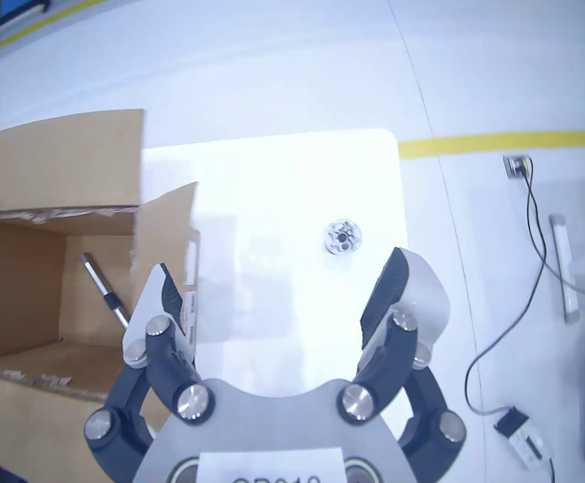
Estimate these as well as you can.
The image puts the rod at pixel (105, 291) at a depth of 409 mm.
In this image, the depth of the tabletop at pixel (274, 182) is roughly 424 mm.
Seen from the camera, the box at pixel (90, 160) lies at a depth of 267 mm.
In camera coordinates, the surface at (497, 218) has a depth of 957 mm.
The depth at the surface at (227, 265) is 413 mm.
